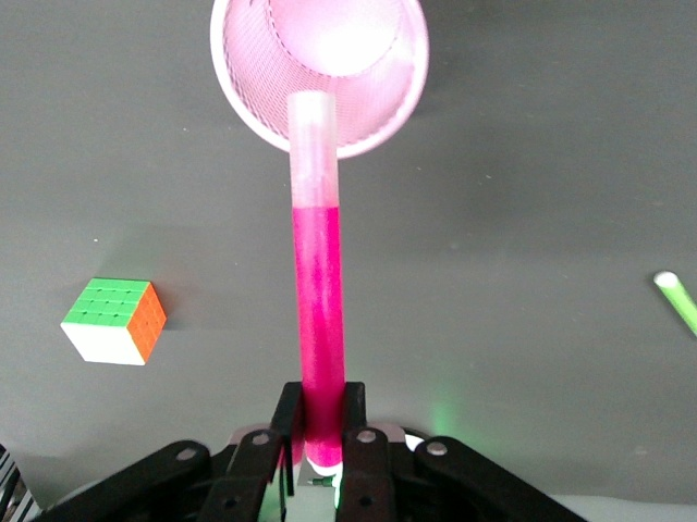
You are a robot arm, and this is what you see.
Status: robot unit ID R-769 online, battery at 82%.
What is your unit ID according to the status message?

R-769

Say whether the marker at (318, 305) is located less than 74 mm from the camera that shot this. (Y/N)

N

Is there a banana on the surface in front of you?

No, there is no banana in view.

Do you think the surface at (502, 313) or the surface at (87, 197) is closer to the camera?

the surface at (87, 197)

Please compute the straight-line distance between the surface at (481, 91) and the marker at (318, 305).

212 mm

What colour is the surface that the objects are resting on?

Grey

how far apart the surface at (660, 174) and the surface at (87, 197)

453 mm

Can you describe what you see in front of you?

My black gripper is holding a bright pink stick with a paler end over a plain grey surface. Past its tip is a round, pale pink mesh container, with a puzzle cube off to the left. Part of a green stick shows at the right edge.

